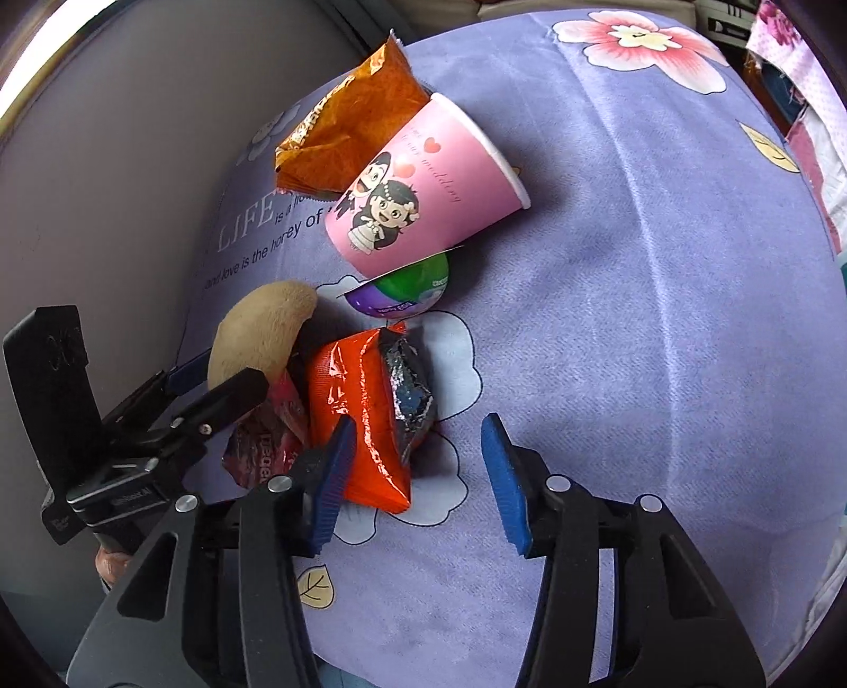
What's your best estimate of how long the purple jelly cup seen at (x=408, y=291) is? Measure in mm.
About 46 millimetres
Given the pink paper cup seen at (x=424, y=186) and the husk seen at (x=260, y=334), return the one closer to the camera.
The pink paper cup
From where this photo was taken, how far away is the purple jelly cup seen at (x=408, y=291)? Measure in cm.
About 14.4 centimetres
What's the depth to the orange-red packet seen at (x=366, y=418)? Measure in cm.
About 13.9 centimetres
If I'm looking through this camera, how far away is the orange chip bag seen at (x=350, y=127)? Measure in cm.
About 15.5 centimetres
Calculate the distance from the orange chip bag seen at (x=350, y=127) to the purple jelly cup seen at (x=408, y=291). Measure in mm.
About 107 millimetres
